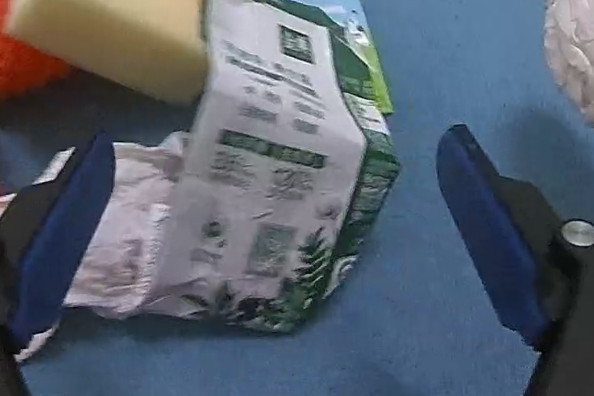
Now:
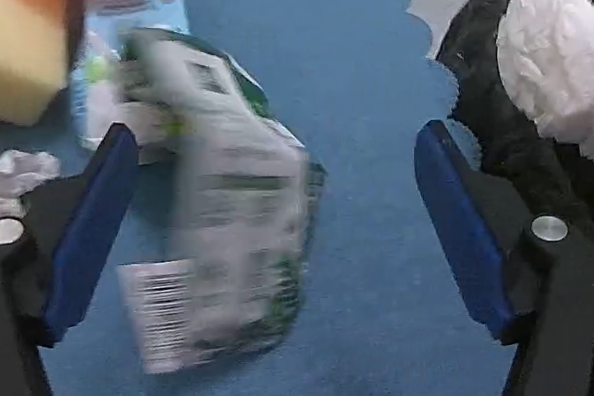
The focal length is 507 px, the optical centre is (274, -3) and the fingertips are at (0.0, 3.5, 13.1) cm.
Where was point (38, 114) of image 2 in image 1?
[195, 94]
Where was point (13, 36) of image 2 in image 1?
[178, 8]
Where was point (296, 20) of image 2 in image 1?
[446, 10]
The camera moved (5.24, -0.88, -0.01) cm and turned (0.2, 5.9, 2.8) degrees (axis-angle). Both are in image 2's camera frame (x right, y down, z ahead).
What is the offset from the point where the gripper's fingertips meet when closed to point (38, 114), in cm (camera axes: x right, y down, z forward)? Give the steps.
Same point in image 1: (195, 94)
Lens distortion: too large to triangulate
Depth by eye ≈ 20.1 cm
Right of the camera ≈ -10.4 cm
Down from the camera ≈ 5.2 cm
Offset = (right, down, depth) − fingertips = (-10.4, 5.2, 20.1) − (0.0, 3.5, 13.1) = (-10.4, 1.7, 7.0) cm
Is that point where the fingertips would close? no
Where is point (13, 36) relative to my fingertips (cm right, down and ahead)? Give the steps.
Same point in image 1: (178, 8)
Lens distortion: too large to triangulate
Depth by eye ≈ 19.4 cm
Right of the camera ≈ -11.1 cm
Down from the camera ≈ 1.7 cm
Offset = (right, down, depth) − fingertips = (-11.1, 1.7, 19.4) − (0.0, 3.5, 13.1) = (-11.1, -1.8, 6.3) cm
Is that point where the fingertips would close? no
